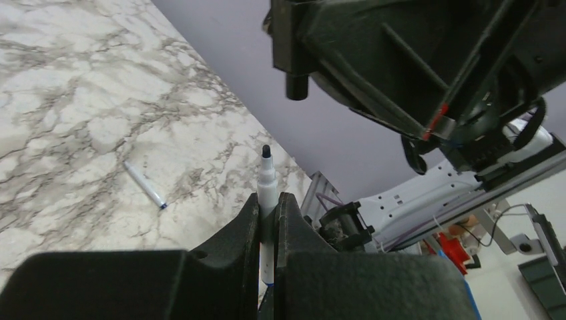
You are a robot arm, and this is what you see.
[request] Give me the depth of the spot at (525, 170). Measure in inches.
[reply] 16.3
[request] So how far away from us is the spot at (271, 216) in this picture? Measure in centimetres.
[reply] 11.6
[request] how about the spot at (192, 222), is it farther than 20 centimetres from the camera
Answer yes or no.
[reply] Yes.
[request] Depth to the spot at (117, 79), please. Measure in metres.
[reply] 0.475
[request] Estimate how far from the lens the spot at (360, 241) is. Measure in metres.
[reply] 0.475
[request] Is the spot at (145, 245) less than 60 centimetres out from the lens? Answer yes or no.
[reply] Yes.
